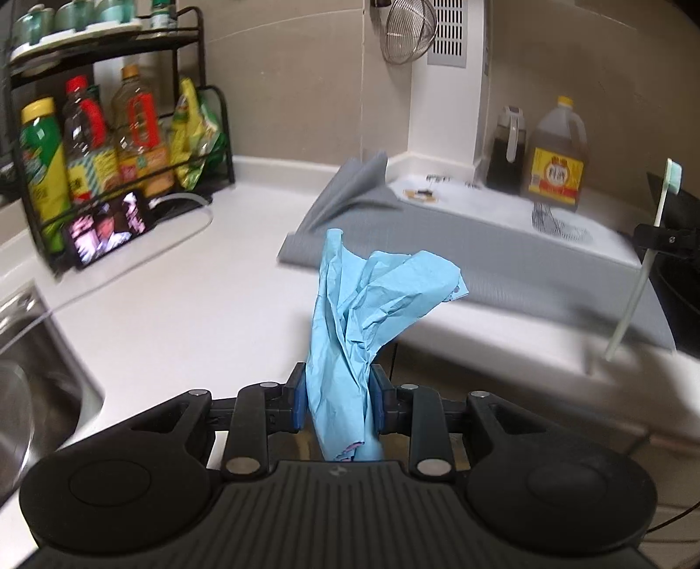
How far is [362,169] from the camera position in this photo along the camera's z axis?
0.476m

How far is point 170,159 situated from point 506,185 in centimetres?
68.3

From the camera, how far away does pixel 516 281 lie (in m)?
0.320

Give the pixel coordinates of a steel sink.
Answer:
[39,376]

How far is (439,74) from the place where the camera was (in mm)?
531

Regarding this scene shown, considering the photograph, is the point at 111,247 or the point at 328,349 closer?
the point at 328,349

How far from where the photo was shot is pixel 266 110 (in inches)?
20.71

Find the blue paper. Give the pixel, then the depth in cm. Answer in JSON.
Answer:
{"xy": [372, 301], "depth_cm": 13.1}

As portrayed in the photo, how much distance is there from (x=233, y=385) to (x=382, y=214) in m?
0.328

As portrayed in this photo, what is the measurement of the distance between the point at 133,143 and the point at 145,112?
2.24 inches

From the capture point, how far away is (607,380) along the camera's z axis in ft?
0.730

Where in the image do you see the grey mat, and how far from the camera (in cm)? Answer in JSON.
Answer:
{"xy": [502, 262], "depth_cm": 37.4}

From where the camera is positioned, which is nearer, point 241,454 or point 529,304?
point 241,454

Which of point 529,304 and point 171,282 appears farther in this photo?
point 171,282

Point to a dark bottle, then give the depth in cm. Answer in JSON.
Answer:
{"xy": [507, 153], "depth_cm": 56.7}

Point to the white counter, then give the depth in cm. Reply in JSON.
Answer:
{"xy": [183, 280], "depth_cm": 35.6}

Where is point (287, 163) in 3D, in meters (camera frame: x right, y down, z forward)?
(-0.098, -0.237, 0.563)

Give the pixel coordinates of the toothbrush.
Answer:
(643, 272)

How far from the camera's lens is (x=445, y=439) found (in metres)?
0.070

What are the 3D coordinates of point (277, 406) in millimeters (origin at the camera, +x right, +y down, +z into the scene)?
(-20, 37, 99)

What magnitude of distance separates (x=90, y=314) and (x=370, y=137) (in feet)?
1.597

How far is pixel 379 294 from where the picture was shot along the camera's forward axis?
13.1 centimetres

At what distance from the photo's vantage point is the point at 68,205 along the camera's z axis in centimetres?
35.5
